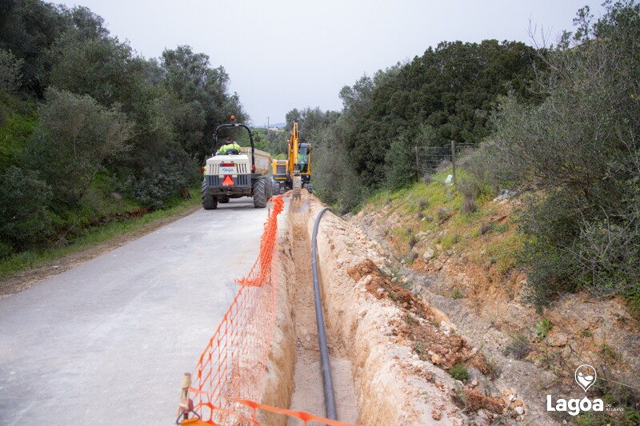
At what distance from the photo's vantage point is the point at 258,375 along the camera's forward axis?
5246 millimetres

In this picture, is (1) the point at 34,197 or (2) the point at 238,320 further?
(1) the point at 34,197

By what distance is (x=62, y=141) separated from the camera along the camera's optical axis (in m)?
14.6

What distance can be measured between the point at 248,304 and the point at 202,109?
2739cm

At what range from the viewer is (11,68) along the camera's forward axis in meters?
17.7

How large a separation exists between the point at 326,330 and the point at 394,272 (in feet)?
7.83

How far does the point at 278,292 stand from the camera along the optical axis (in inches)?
332

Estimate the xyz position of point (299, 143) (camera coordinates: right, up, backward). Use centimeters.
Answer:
(-128, 438, -3000)

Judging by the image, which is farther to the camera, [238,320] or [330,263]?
[330,263]

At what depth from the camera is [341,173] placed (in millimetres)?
30812

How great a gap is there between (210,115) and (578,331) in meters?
31.0

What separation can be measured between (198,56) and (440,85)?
21.0m

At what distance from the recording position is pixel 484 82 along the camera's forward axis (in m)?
20.8

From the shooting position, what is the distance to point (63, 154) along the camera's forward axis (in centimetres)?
1415

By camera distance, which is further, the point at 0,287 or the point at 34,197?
the point at 34,197

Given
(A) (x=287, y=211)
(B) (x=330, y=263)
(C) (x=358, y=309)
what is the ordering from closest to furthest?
(C) (x=358, y=309), (B) (x=330, y=263), (A) (x=287, y=211)

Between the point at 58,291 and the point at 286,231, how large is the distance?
7131mm

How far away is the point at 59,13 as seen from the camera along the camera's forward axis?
26141mm

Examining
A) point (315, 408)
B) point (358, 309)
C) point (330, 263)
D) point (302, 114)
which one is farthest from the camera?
point (302, 114)

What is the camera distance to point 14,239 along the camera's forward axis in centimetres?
1165

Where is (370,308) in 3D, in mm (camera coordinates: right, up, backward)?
(805, -1545, -7676)

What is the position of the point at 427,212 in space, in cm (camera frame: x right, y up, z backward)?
(350, 3, -1551)

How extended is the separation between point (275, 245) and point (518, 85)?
13.6m
